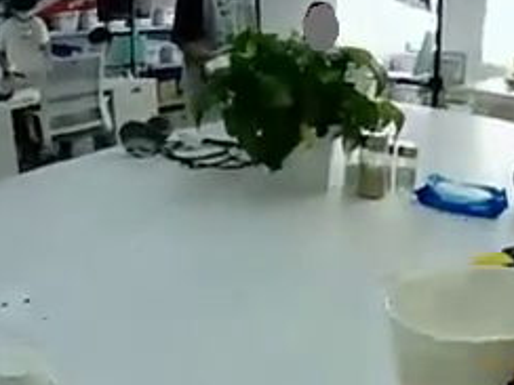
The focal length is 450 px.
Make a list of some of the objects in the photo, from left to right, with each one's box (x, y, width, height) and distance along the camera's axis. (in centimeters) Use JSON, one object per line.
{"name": "gray mesh office chair", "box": [40, 55, 72, 94], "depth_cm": 259.2}
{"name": "green potted plant", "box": [204, 32, 200, 155], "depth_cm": 73.3}
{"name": "glass jar", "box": [356, 133, 36, 67], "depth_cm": 84.5}
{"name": "glass jar", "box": [394, 141, 25, 55], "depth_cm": 87.8}
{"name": "blue wipes package", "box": [415, 175, 93, 44], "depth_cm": 80.8}

